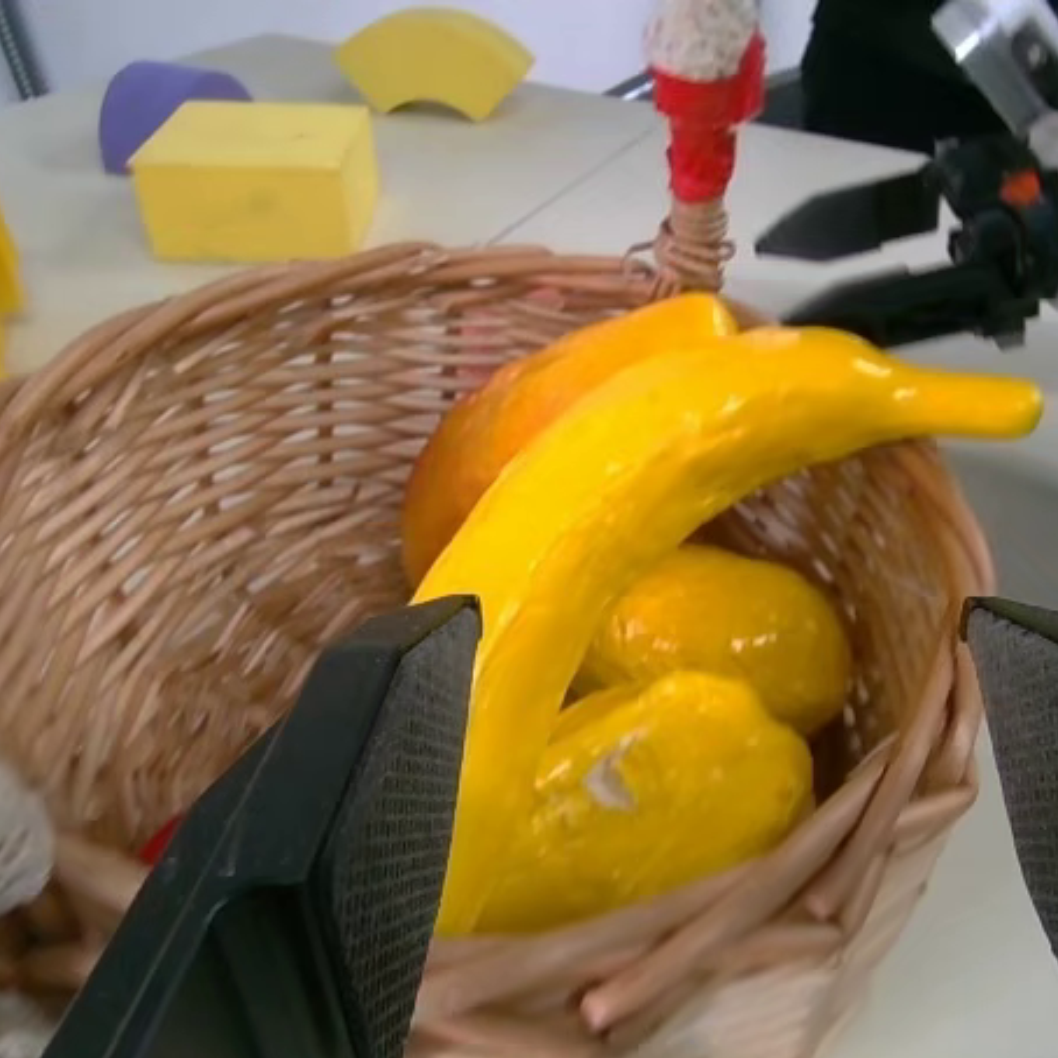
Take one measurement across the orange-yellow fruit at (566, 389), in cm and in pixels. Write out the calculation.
True size ≈ 9.6 cm
Endpoints: (404, 518), (688, 294)
Apparent size = √((688 − 404)² + (518 − 294)²) = 362 px
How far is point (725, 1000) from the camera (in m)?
0.117
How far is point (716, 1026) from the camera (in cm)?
12.2
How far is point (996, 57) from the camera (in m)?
0.284
